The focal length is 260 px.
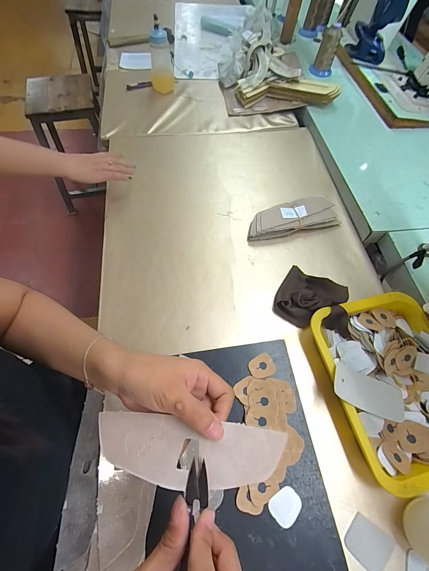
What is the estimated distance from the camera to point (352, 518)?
1.121ft

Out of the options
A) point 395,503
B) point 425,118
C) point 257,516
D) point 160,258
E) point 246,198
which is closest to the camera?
point 257,516

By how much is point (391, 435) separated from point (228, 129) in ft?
2.43

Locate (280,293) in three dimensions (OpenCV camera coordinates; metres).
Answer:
(0.118, 0.015, 0.468)

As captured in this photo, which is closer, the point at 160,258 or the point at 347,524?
the point at 347,524

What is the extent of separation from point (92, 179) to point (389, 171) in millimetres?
662

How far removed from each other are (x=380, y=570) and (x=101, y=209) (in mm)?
1546

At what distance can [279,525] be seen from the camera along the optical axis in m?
0.32

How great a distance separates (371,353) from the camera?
15.90 inches

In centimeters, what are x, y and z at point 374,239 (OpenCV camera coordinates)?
(32.8, -9.5, 53.6)

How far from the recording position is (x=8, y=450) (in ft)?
0.64

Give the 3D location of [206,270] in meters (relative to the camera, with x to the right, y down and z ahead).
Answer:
(-0.016, -0.029, 0.501)

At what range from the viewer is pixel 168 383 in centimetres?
23.3

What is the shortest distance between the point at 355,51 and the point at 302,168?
529 millimetres

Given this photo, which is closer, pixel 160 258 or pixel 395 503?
pixel 395 503

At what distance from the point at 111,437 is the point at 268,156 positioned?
2.152ft

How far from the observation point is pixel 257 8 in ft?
2.66

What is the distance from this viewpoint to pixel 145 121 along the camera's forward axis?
71.8cm

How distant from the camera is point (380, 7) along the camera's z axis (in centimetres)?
72.2

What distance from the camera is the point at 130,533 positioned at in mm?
298

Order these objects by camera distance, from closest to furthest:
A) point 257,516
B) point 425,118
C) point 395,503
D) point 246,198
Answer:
point 257,516, point 395,503, point 246,198, point 425,118

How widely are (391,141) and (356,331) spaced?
1.908 feet

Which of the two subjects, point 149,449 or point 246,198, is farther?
point 246,198
